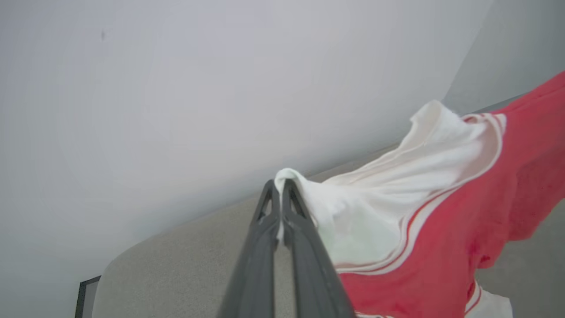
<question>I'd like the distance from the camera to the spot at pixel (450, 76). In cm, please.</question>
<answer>approx. 58.9 cm</answer>
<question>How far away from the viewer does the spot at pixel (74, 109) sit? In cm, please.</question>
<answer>approx. 32.9 cm</answer>
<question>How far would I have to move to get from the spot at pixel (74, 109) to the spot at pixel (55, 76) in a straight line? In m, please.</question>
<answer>approx. 0.055 m</answer>
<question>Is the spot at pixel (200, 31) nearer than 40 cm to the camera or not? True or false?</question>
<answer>true</answer>
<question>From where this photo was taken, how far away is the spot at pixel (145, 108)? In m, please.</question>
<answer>approx. 0.369 m</answer>
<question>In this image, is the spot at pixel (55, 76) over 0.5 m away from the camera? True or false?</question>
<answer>false</answer>
